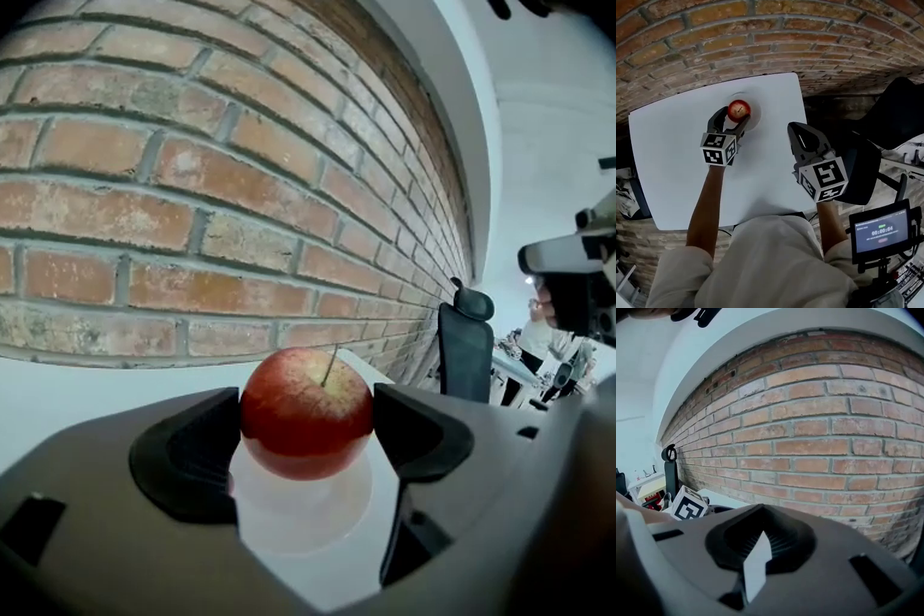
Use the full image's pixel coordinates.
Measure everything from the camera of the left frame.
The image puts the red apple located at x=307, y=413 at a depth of 7 cm.
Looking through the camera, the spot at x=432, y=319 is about 89 cm away.
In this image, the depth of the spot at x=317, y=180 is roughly 20 cm.
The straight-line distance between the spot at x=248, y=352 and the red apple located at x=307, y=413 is 19 cm.
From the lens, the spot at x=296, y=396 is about 7 cm away.
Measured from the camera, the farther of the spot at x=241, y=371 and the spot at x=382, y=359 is the spot at x=382, y=359.
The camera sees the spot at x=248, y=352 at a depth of 23 cm.
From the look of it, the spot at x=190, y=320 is 17 cm from the camera.
